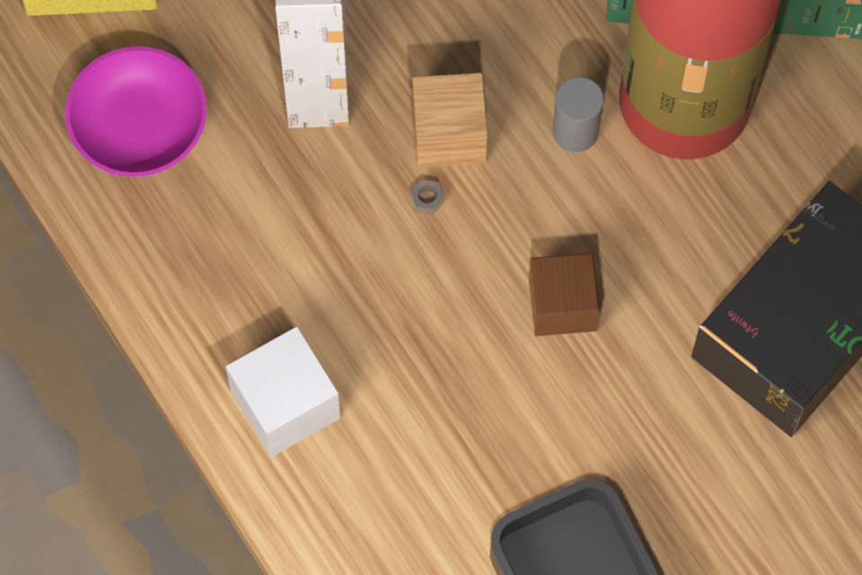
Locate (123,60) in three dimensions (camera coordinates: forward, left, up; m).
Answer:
(1.912, 0.202, 0.149)

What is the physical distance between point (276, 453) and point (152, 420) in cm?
71.2

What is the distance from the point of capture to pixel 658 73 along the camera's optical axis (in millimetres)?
1802

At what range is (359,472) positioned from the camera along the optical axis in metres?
1.833

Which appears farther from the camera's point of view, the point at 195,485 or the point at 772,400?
the point at 195,485

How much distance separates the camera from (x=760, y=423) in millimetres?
1845

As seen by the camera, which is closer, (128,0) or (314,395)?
(314,395)

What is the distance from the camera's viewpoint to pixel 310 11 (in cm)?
174.8

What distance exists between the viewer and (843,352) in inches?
70.77

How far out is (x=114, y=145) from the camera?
1.905 meters

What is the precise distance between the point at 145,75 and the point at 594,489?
40.9 centimetres

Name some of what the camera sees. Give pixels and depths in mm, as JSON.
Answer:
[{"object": "nut", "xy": [430, 188], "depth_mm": 1893}, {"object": "box", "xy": [793, 315], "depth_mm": 1806}]

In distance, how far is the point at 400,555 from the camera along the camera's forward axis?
181.5 cm

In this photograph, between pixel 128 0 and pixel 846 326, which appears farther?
pixel 128 0

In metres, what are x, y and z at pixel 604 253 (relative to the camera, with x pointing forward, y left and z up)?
(1.884, -0.112, 0.022)

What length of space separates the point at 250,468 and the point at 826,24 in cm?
47.9

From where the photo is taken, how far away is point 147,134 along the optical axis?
1908 millimetres

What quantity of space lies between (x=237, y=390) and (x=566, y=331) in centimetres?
21.5
